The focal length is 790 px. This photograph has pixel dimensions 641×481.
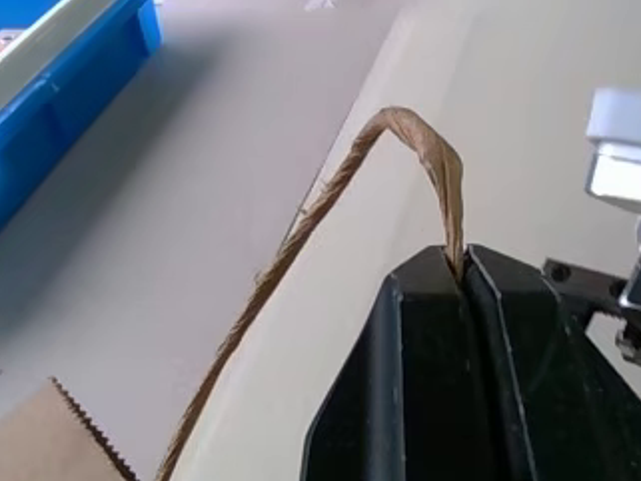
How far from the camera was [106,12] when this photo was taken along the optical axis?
0.532 metres

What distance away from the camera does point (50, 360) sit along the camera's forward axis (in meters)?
0.378

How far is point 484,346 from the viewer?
7.4 centimetres

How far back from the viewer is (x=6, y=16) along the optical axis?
0.627 m

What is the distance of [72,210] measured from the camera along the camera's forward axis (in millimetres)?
463

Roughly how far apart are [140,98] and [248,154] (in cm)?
11.4

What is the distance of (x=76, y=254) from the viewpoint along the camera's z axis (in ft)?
1.421

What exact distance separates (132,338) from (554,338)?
329 millimetres

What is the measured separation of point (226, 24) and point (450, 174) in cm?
55.3

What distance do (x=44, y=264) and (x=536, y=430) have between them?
0.403 meters

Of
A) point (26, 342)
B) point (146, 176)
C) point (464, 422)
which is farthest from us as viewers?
point (146, 176)

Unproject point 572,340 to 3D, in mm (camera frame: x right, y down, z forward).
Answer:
(23, 9, 71)

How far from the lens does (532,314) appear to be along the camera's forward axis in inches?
2.92

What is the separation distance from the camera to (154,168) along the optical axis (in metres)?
0.484

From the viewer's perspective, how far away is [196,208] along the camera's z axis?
0.448 m

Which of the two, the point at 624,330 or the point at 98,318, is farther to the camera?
the point at 98,318

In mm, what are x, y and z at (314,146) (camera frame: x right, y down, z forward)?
(-3, -56, 475)

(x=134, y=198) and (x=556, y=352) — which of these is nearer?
(x=556, y=352)

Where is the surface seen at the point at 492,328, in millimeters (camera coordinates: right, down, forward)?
(16, 8, 74)

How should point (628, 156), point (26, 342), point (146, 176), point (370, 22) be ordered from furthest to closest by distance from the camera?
point (370, 22), point (146, 176), point (26, 342), point (628, 156)

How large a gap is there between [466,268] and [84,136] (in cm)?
46.9

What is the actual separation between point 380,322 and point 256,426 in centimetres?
26.2

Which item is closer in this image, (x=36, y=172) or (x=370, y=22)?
(x=36, y=172)
